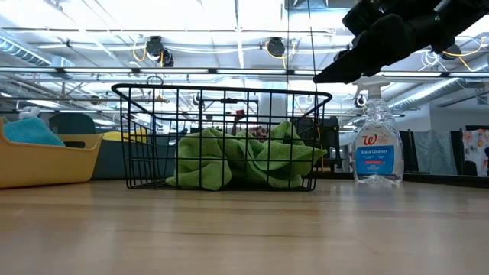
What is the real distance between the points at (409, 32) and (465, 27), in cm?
10.5
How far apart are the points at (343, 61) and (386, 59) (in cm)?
5.9
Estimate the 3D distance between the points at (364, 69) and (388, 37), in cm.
5.5
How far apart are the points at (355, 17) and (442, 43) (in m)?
0.146
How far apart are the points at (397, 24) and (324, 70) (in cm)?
10.6
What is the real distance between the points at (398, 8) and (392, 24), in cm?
12.5
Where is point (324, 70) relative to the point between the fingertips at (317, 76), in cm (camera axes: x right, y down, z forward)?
0.1, -0.1, -3.3
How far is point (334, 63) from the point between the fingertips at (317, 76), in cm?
4.2
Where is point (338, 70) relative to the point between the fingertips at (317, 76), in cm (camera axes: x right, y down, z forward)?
2.1, 0.0, -3.8
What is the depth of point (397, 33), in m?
0.321
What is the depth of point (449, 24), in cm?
40.3
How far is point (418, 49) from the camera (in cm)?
40.3
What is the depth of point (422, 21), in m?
0.385
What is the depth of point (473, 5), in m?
0.368
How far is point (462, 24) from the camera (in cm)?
39.1
